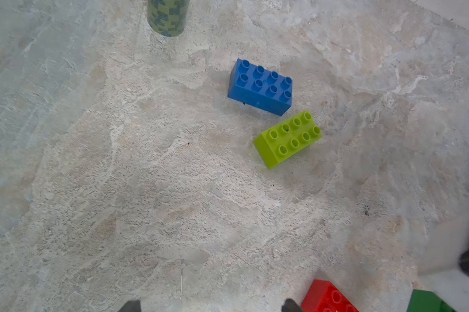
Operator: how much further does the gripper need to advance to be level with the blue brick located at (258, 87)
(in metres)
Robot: 0.171 m
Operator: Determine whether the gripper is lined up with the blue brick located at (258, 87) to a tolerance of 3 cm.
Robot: no
